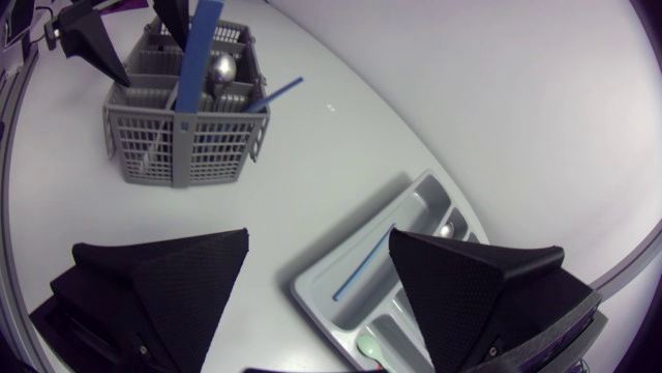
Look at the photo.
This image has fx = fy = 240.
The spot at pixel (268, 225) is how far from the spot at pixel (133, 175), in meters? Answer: about 0.169 meters
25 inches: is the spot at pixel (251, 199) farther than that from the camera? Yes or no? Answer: no
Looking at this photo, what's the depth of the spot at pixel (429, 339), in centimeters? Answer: about 6.1 centimeters
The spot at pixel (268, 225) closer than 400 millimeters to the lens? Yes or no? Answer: yes
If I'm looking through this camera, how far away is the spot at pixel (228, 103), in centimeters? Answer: about 22.9 centimeters
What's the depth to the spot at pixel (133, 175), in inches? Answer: about 7.7 inches
